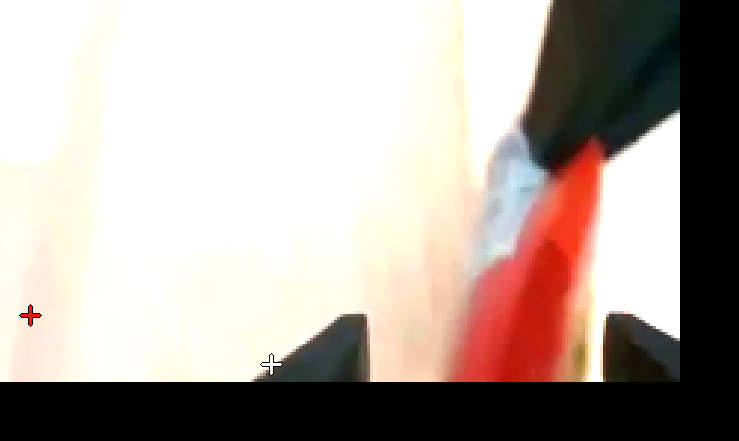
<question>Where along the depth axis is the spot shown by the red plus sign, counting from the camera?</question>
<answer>19.3 cm</answer>
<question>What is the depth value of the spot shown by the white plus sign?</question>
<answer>20.5 cm</answer>
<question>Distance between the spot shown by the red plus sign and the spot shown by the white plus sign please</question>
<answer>6.5 cm</answer>
